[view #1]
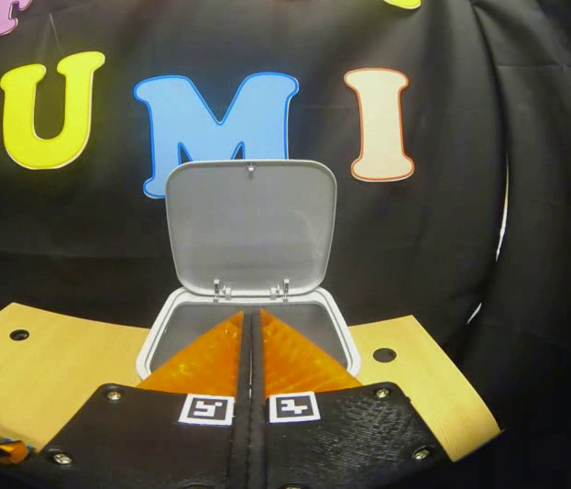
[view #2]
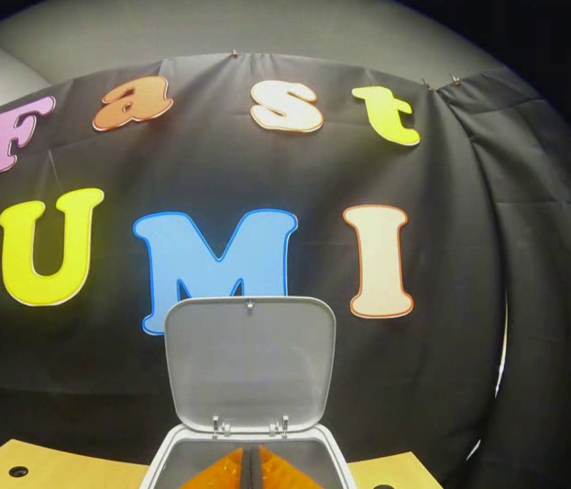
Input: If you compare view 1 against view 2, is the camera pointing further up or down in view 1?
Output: Down.
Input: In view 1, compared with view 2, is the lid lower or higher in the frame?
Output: Higher.
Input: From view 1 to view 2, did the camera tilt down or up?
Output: Up.
